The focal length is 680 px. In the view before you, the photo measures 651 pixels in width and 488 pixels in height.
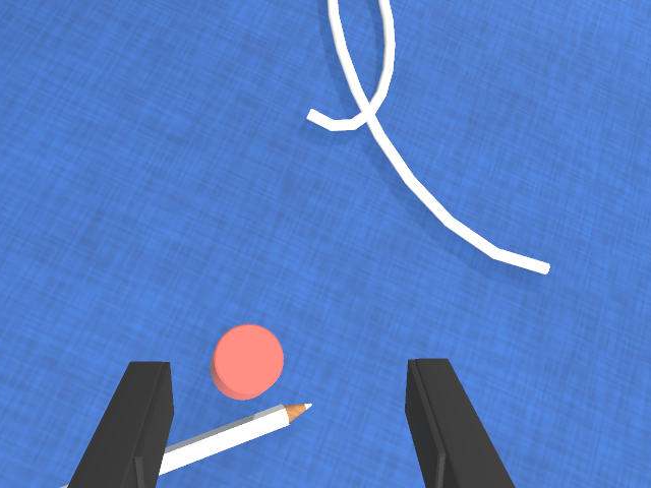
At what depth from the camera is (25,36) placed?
35.4 cm

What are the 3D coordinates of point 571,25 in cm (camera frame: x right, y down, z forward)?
(15.7, -14.0, 44.2)

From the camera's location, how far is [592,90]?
42.8 centimetres

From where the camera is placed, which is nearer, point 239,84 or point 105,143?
point 105,143

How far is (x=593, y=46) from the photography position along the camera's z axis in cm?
44.0

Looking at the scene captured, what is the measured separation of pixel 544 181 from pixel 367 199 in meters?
0.11

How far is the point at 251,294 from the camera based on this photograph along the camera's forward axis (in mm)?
337

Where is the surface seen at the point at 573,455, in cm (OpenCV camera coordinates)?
(12.5, 10.7, 34.9)

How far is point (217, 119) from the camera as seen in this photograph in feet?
1.19

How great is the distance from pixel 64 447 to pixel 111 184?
12.9 centimetres

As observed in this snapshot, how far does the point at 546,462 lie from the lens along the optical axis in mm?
345

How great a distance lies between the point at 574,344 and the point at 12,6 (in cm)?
35.3

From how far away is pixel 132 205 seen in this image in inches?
13.30

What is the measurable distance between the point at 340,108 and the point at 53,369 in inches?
8.07

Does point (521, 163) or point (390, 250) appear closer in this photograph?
point (390, 250)

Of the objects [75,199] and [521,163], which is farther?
[521,163]

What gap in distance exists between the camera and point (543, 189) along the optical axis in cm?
39.7
